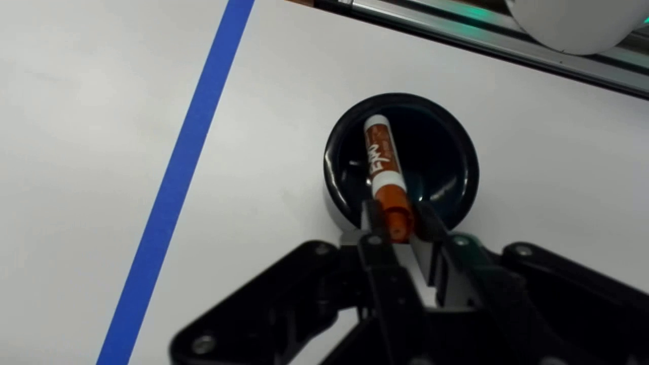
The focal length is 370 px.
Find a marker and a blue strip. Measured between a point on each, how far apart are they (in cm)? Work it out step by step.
Marker: at (388, 184), depth ≈ 18.0 cm
Blue strip: at (143, 282), depth ≈ 30.6 cm
Gap in the image plane ≈ 19.8 cm
Depth gap = 30.6 - 18.0 = 12.6 cm
Distance = √(gap in the image plane² + depth gap²) = √(19.8² + 12.6²) = 23.5 cm
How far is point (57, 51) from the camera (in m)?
0.337
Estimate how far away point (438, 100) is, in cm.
35.3
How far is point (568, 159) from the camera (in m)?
0.351
